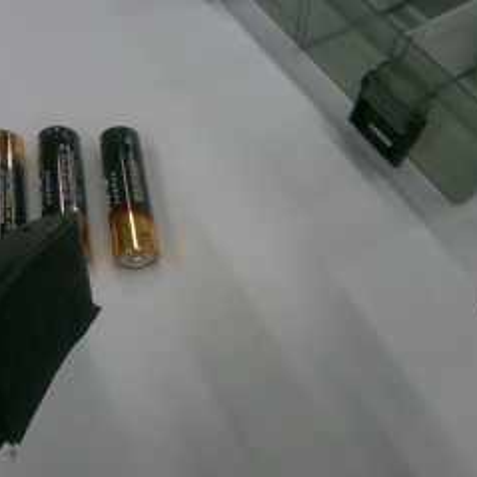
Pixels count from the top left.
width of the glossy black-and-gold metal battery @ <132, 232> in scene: 0.5 inches
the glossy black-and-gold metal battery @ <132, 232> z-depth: 5.3 inches
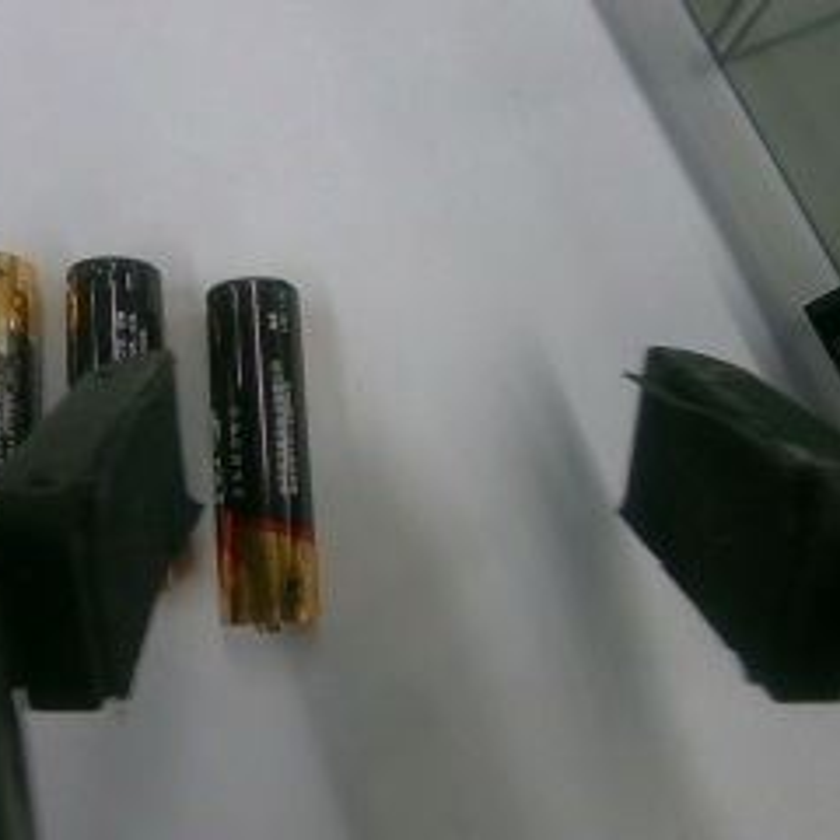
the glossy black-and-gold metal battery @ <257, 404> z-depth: 4.3 inches
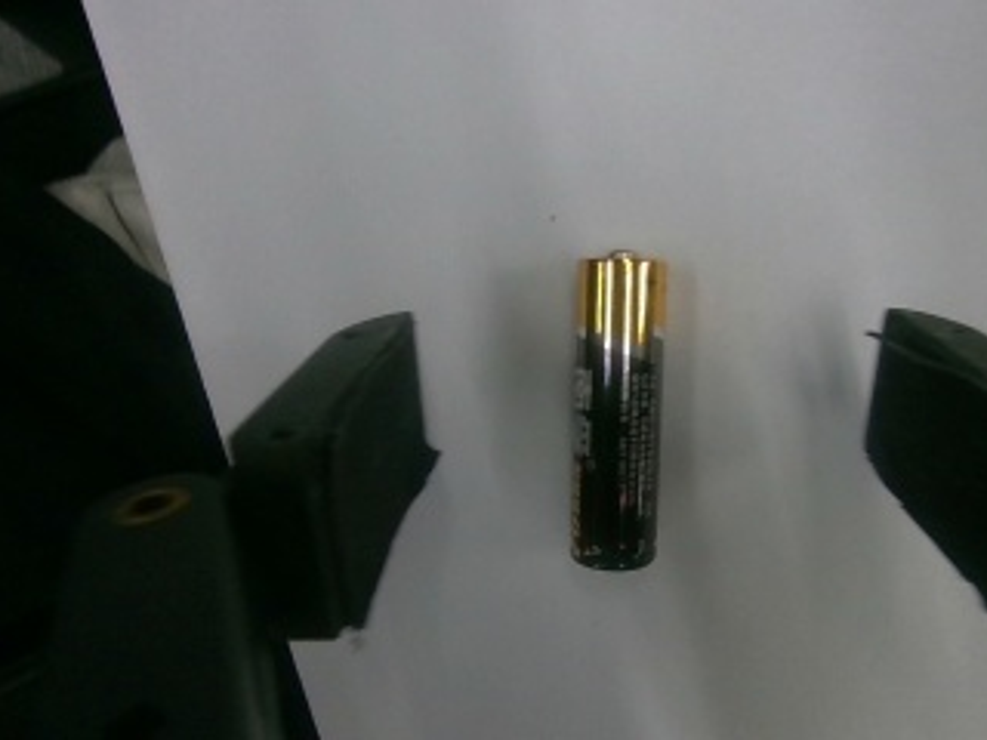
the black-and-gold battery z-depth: 4.0 inches
